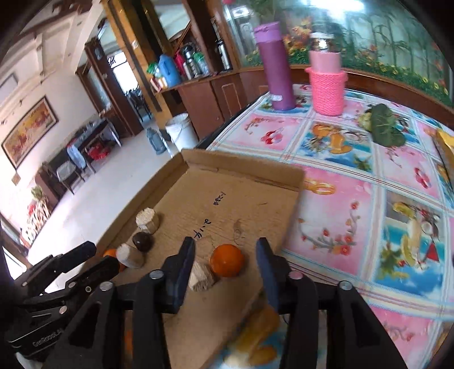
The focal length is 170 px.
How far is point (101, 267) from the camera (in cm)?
10.5
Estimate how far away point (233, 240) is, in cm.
18.4
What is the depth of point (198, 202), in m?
0.237
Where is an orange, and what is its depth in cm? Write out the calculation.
Location: (227, 259)
Edges: (212, 252), (241, 269)
Apparent size = √((241 − 212)² + (269 − 252)²) = 34 px
Real size ≈ 3.0 cm
Distance from the camera = focal length × real size / apparent size = 170 × 3.0 / 34 = 15.0 cm
